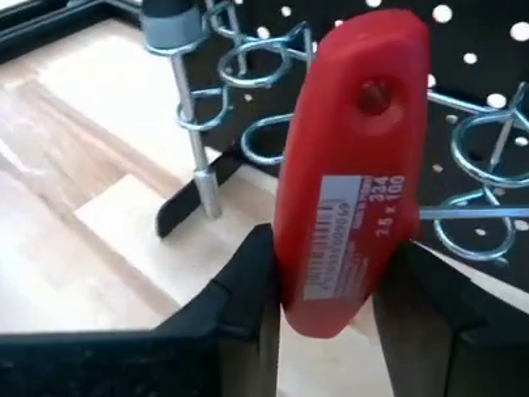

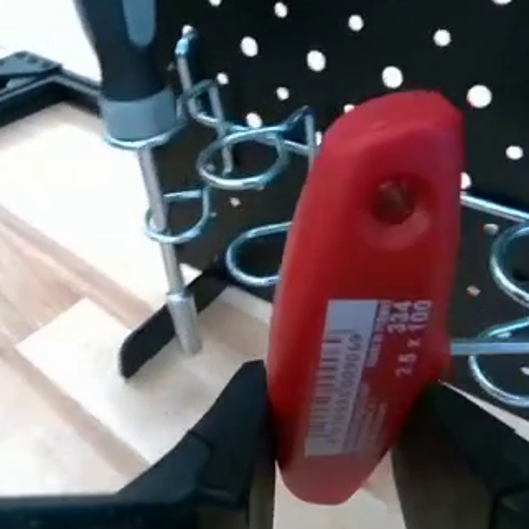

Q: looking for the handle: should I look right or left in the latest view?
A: Left
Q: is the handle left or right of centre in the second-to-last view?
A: Left
